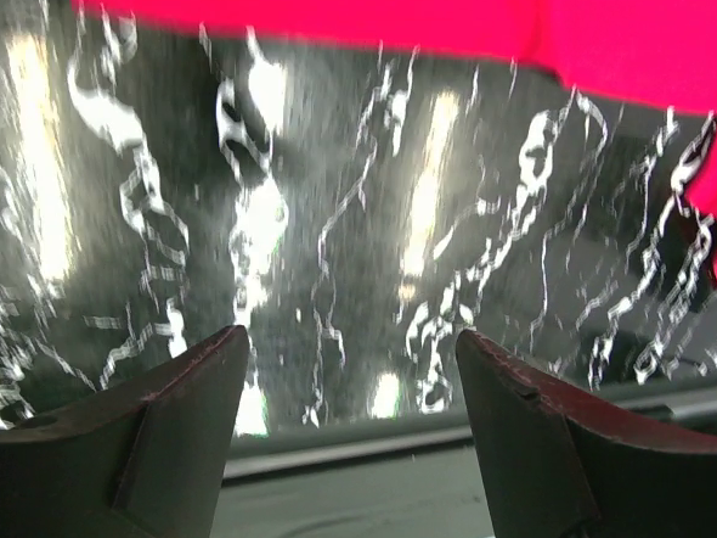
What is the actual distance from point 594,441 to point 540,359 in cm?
30.3

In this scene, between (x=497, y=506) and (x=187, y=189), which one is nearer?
(x=497, y=506)

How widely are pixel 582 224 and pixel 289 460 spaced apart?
24.5 centimetres

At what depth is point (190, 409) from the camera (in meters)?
0.10

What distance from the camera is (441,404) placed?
0.33m

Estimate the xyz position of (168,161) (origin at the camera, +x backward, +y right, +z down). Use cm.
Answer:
(-20.5, -8.2, -4.6)

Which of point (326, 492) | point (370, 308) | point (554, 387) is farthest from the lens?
point (326, 492)

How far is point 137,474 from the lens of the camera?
7.6 cm

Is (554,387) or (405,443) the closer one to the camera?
(554,387)

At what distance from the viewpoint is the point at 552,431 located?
3.16 inches

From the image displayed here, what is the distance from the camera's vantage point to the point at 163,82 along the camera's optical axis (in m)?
0.19

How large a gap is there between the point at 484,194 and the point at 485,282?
60 millimetres

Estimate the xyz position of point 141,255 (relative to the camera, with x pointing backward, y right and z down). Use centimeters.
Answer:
(-21.8, -10.0, -0.6)

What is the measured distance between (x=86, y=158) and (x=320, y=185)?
101 millimetres

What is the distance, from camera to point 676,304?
38.2cm

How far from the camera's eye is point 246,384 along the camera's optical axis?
0.879ft

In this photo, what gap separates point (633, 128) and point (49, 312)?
0.33 m

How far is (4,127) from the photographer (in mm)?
180

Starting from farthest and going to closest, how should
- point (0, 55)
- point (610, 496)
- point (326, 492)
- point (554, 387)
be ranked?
1. point (326, 492)
2. point (0, 55)
3. point (554, 387)
4. point (610, 496)

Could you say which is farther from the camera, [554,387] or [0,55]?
[0,55]

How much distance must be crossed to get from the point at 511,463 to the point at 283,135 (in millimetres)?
169

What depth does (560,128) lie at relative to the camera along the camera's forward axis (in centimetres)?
26.9

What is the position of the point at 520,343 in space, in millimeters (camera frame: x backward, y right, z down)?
(-335, 115, 53)
